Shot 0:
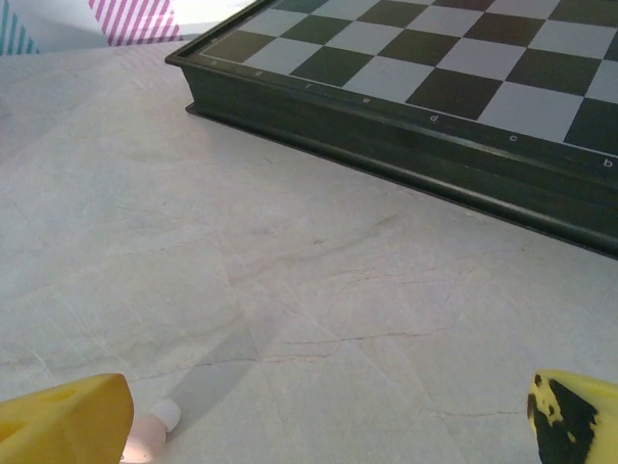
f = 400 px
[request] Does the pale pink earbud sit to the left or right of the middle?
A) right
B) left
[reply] B) left
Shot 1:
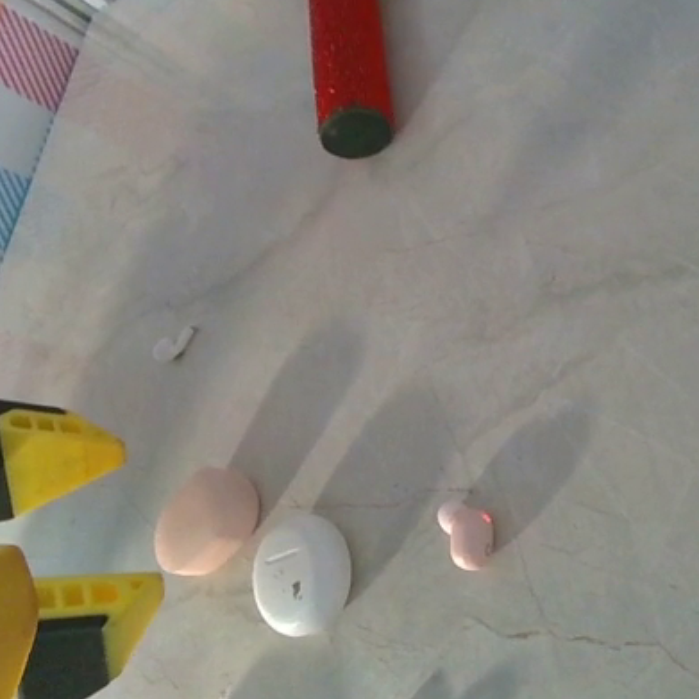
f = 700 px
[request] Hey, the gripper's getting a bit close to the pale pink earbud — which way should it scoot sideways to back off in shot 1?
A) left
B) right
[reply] A) left
